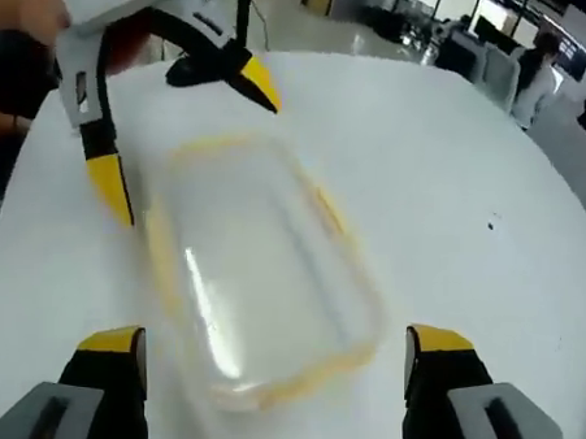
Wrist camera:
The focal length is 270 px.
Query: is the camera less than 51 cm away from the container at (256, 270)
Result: yes
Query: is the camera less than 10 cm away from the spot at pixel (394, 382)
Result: no
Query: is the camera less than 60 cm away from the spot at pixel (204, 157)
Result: yes
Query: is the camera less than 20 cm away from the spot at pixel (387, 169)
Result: no
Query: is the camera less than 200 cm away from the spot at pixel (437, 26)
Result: no
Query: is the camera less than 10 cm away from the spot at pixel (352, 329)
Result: no
